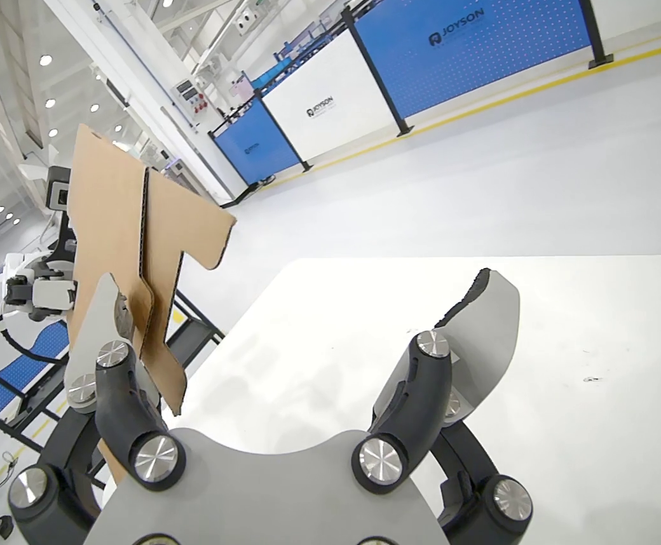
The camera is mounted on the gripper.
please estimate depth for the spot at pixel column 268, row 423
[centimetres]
About 41.7 centimetres

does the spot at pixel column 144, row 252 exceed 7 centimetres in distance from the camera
Yep

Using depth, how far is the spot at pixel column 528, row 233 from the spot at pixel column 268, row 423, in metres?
About 1.331 metres

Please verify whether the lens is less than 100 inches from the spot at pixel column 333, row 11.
Nope

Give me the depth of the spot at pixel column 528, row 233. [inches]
About 52.8 inches

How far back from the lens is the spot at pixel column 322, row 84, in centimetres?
About 297.6 centimetres

